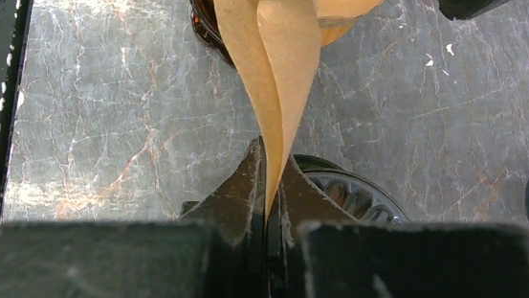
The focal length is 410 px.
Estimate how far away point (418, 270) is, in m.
0.032
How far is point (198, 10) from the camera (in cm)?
25.4
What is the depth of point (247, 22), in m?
0.097
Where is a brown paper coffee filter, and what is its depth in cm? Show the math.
Location: (267, 22)
Endpoints: (233, 58), (319, 31)
Size in the image = sqrt((319 - 233)**2 + (58 - 31)**2) = 90 px
Actual size ~ 2.2 cm
Depth = focal length * actual size / size in the image = 410 * 2.2 / 90 = 10.0 cm
